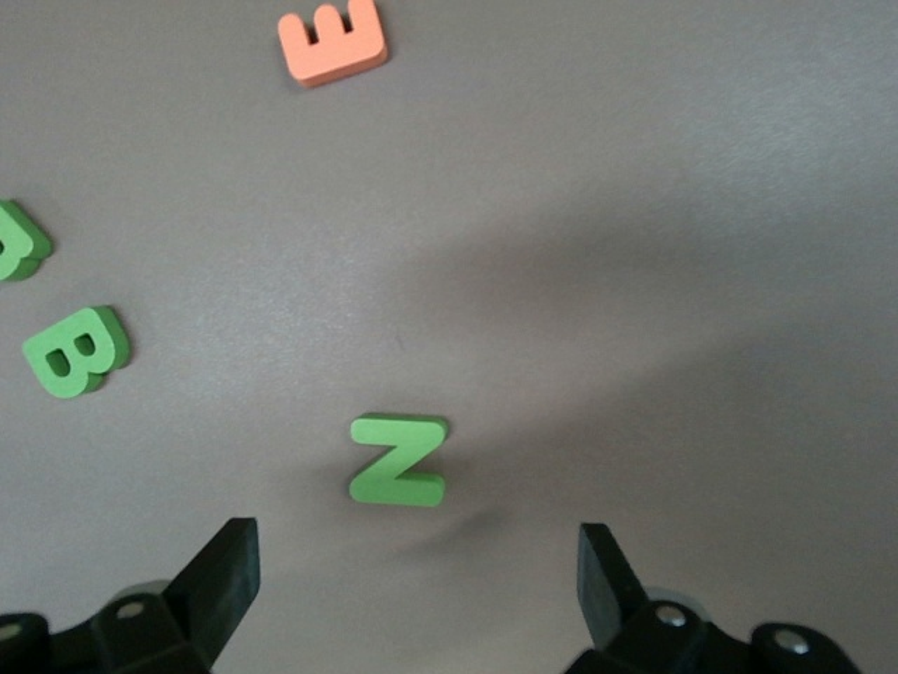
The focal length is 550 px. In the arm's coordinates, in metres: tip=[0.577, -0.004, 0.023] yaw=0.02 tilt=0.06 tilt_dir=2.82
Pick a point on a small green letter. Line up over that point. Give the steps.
Small green letter: pixel (70, 357)
Spot straight below the gripper: (428, 514)
Offset right in the picture: about -0.122 m
Offset up in the picture: about 0.058 m
Picture right, in the arm's axes = (cos(yaw), sin(yaw)) = (cos(0.02), sin(0.02)) = (1.000, 0.020)
Picture up, in the arm's axes = (-sin(yaw), cos(yaw)) = (-0.020, 1.000)
Move = offset right * picture right + offset up * picture up = -0.122 * (1.000, 0.020) + 0.058 * (-0.020, 1.000) = (-0.123, 0.056) m
Target = tip + move = (0.577, -0.004) + (-0.123, 0.056) = (0.454, 0.052) m
Length of the move = sqrt((-0.123)^2 + 0.056^2) = 0.135 m
Lined up to begin with (within 0.02 m)? 0.135 >= 0.02, so no
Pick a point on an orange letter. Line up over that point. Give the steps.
Orange letter: pixel (341, 55)
Spot straight below the gripper: (428, 514)
Offset right in the picture: about -0.024 m
Offset up in the picture: about 0.153 m
Picture right, in the arm's axes = (cos(yaw), sin(yaw)) = (cos(0.02), sin(0.02)) = (1.000, 0.020)
Picture up, in the arm's axes = (-sin(yaw), cos(yaw)) = (-0.020, 1.000)
Move = offset right * picture right + offset up * picture up = -0.024 * (1.000, 0.020) + 0.153 * (-0.020, 1.000) = (-0.027, 0.153) m
Target = tip + move = (0.577, -0.004) + (-0.027, 0.153) = (0.550, 0.149) m
Length of the move = sqrt((-0.027)^2 + 0.153^2) = 0.155 m
Lined up to begin with (within 0.02 m)? 0.155 >= 0.02, so no
